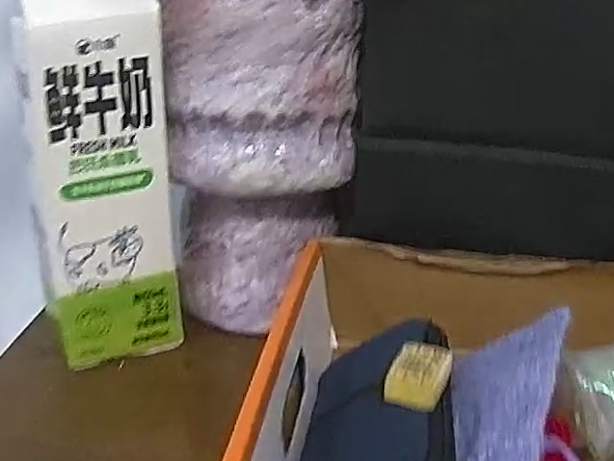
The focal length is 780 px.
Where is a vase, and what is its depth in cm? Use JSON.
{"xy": [261, 14], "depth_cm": 38.6}
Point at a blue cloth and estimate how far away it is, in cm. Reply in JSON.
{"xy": [504, 385], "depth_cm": 33.6}
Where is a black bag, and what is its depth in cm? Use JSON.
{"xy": [590, 28], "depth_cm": 39.0}
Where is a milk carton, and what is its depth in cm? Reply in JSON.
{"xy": [88, 32], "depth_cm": 36.5}
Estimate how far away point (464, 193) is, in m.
0.43
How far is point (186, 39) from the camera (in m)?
0.40
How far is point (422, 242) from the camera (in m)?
0.44
